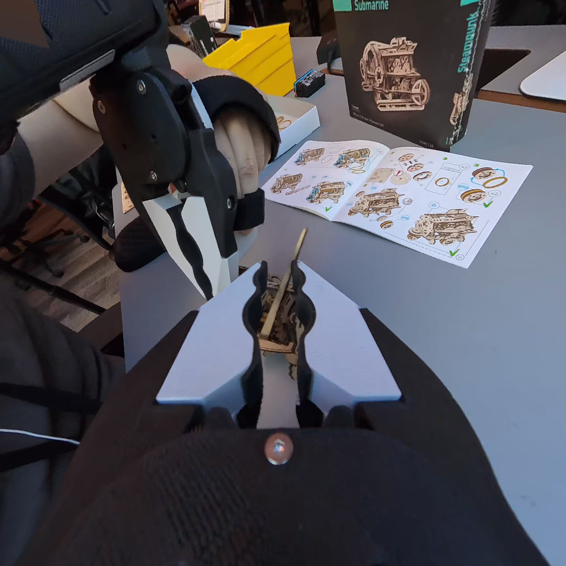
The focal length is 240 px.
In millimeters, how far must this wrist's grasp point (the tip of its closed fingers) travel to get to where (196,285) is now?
78

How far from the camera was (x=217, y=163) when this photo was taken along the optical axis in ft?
0.41

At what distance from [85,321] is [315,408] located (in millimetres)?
1952

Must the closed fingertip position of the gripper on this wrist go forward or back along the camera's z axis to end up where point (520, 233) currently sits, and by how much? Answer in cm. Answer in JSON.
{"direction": "forward", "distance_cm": 6.0}

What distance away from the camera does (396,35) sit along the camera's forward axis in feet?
0.83

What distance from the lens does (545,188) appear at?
0.23 m

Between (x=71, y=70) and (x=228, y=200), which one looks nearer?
(x=71, y=70)

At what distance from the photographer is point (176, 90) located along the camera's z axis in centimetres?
11.0

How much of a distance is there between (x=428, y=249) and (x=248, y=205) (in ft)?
0.60

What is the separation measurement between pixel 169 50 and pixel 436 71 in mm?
250

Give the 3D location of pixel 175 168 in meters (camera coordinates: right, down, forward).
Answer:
(-0.058, -0.063, 0.129)

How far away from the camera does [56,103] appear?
26.1 cm

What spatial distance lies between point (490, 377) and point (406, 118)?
31.2 cm

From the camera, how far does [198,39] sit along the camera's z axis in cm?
91.5

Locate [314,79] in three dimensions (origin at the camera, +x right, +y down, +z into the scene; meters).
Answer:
(0.066, -0.422, 0.491)

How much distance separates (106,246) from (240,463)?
1.50 m

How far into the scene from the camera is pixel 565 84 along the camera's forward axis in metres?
0.28

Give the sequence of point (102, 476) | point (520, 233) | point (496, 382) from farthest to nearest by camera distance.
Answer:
point (520, 233) → point (496, 382) → point (102, 476)

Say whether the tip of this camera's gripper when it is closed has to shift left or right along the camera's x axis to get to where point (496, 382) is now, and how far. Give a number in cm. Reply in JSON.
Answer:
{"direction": "right", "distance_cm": 15.2}

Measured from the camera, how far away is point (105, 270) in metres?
1.85

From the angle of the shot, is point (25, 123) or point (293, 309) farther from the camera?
point (25, 123)

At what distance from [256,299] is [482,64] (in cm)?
52.1

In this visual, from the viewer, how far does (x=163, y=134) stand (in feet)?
0.40

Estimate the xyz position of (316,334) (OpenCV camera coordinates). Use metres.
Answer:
(0.012, 0.018, 0.084)

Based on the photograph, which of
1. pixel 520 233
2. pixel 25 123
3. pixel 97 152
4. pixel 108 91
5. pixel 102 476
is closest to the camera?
pixel 102 476

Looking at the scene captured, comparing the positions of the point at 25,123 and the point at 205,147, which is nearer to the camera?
the point at 205,147

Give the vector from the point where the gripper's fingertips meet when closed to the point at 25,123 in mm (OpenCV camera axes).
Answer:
(-268, -154, 96)
